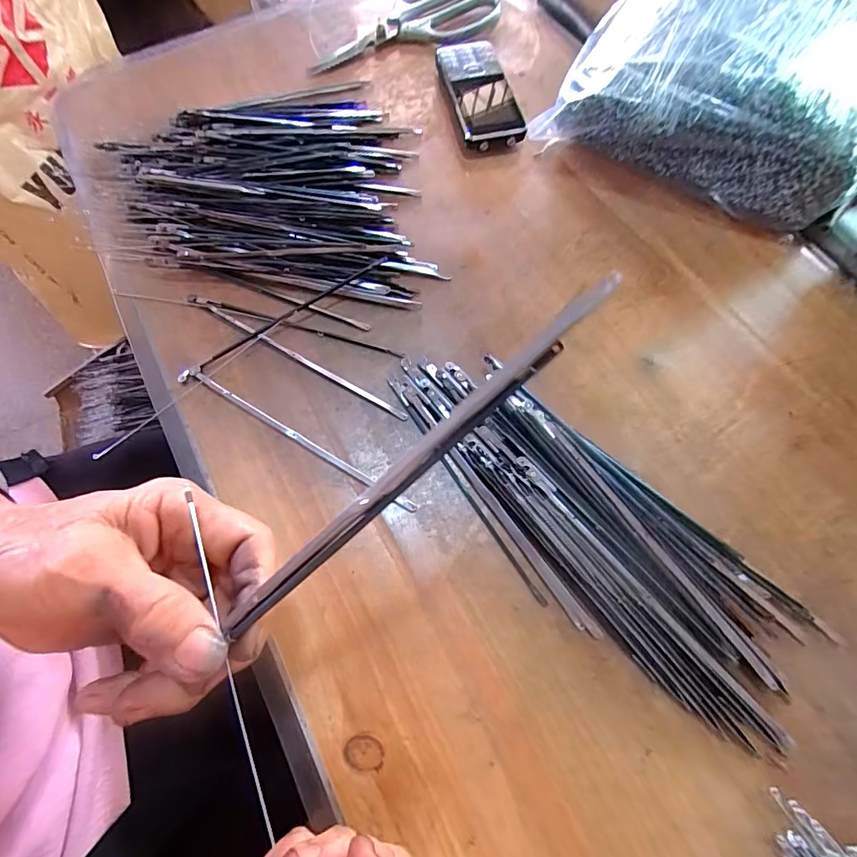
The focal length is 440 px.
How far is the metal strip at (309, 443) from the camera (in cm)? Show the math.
Opposite edges: (182, 372), (417, 508)
True size ~ 17.9 cm
Size in the image = sqrt((417 - 182)**2 + (508 - 372)**2) = 272 px
Distance from the camera = focal length * true size / size in the image = 440 * 17.9 / 272 = 29.0 cm
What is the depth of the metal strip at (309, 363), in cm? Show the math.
Opposite edges: (192, 297), (406, 418)
True size ~ 17.5 cm
Size in the image = sqrt((406 - 192)**2 + (418 - 297)**2) = 246 px
Distance from the camera = focal length * true size / size in the image = 440 * 17.5 / 246 = 31.3 cm
